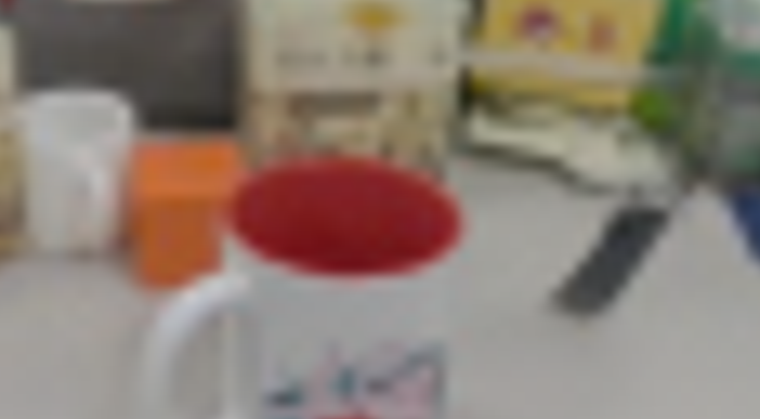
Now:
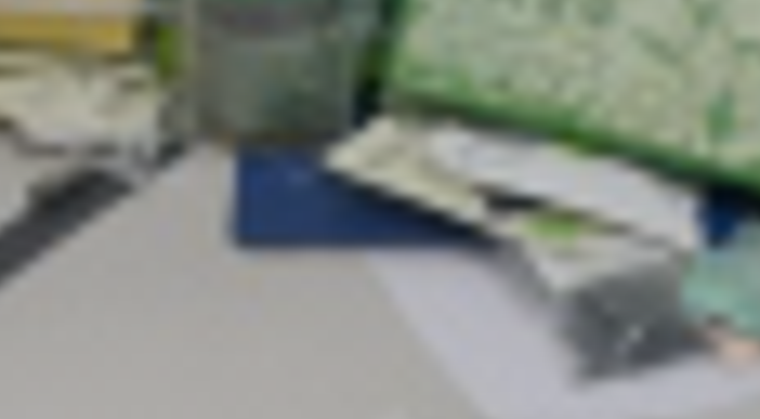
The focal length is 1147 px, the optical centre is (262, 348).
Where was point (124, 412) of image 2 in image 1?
[758, 379]
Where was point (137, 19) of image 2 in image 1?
[638, 85]
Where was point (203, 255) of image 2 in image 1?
[737, 269]
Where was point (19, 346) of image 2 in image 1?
[662, 335]
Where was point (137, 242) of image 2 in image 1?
[691, 259]
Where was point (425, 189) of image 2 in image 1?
out of view
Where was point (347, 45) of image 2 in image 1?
out of view
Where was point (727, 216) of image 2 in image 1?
out of view
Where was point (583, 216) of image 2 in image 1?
out of view
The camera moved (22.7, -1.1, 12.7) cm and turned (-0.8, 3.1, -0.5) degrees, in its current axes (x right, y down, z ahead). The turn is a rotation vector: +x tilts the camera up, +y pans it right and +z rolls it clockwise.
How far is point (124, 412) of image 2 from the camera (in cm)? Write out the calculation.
In image 1: (758, 379)
Lens distortion: too large to triangulate
Estimated depth ≈ 33.9 cm
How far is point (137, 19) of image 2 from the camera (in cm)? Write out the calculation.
In image 1: (638, 85)
Lens distortion: too large to triangulate
Estimated depth ≈ 47.7 cm
